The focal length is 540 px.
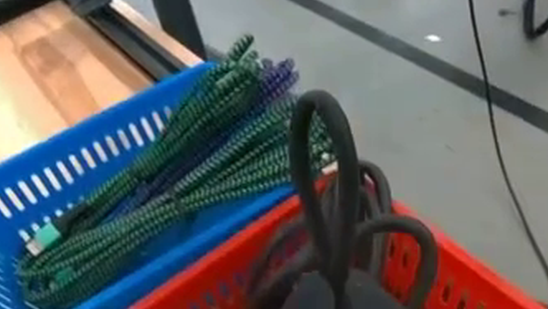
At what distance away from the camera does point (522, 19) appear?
6.041 feet

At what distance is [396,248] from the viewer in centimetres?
20.6

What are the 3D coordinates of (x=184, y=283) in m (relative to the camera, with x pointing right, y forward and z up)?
(-0.033, 0.195, -0.048)

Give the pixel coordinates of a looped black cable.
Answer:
(330, 184)

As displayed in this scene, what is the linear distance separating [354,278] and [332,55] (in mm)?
1886

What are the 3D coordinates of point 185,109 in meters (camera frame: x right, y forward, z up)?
(-0.039, 0.239, 0.019)

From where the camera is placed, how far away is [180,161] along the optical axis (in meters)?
0.250

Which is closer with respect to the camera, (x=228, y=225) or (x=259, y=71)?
(x=228, y=225)

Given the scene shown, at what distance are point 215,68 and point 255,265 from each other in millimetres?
83

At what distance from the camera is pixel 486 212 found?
1323mm

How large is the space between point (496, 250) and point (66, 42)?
108.7 centimetres

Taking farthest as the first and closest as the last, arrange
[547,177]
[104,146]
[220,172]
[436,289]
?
[547,177] > [104,146] > [220,172] > [436,289]

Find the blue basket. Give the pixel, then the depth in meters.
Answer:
[179,151], 0.244 meters

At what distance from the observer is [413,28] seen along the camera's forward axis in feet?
6.444

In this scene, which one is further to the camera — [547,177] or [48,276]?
[547,177]

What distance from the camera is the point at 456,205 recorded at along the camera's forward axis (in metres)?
1.354

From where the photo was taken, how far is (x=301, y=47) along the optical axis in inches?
79.17

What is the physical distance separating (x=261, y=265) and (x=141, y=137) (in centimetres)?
12.6

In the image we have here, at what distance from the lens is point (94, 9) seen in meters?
0.463
